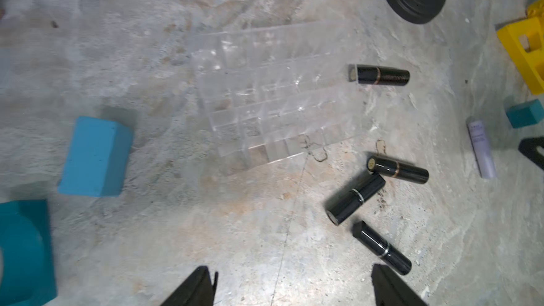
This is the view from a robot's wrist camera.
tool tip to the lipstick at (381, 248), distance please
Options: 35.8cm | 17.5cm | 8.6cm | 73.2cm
17.5cm
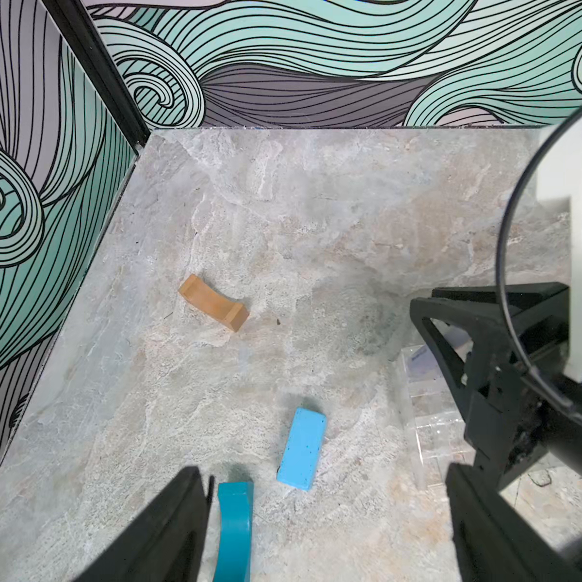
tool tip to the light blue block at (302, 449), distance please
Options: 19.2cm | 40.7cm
19.2cm
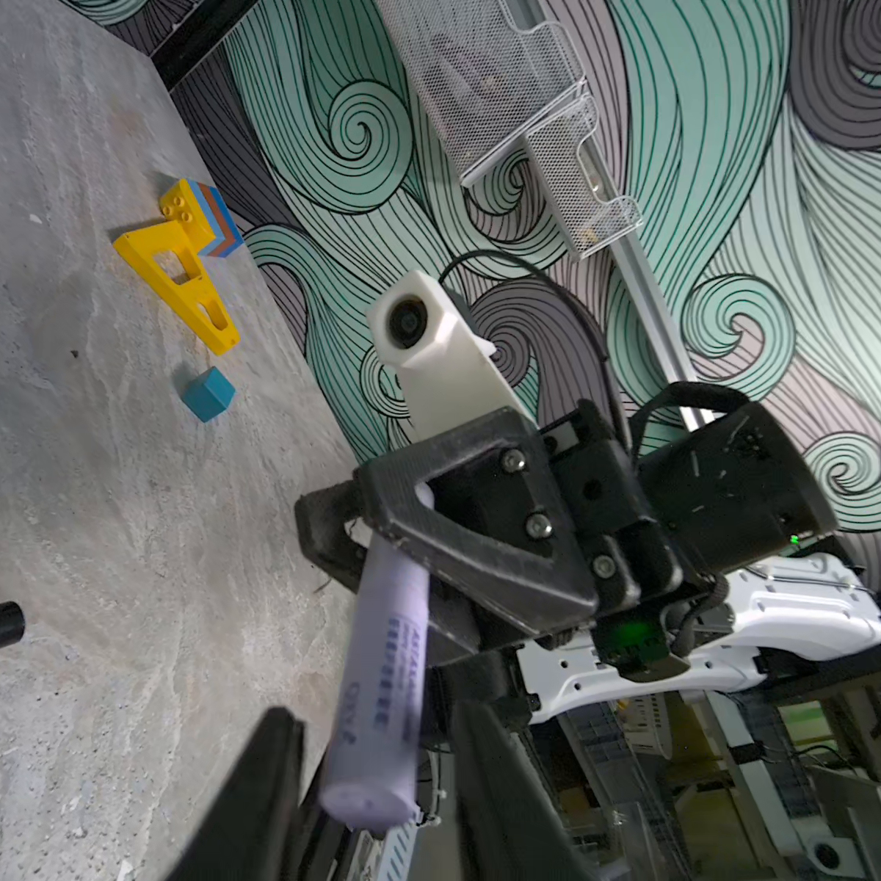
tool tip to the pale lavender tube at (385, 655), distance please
1.3cm.
